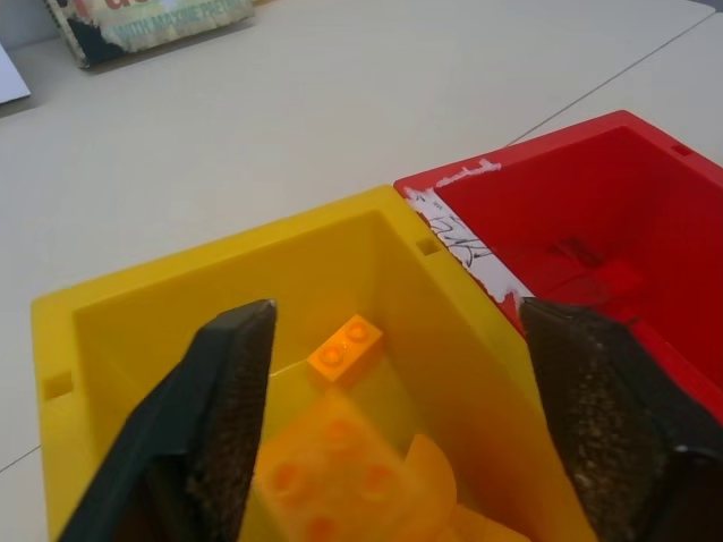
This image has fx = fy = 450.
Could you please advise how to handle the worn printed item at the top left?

Lift it gently with support from beneath, as its cover looks worn and could tear further.

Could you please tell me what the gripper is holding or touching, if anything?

The gripper's fingers are spread apart, and no firm grip on anything is visible.

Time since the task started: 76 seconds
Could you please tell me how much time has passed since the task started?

76 seconds have passed since the task started.

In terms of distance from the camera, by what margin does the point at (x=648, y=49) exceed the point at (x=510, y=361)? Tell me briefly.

28.8 cm behind.

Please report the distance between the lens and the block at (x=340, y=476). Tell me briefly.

About 13.8 cm from the camera.

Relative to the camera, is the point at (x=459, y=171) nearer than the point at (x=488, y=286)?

No

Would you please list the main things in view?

Yellow bin, red bin, orange studded blocks, worn printed item, pale table, dark gripper fingers.

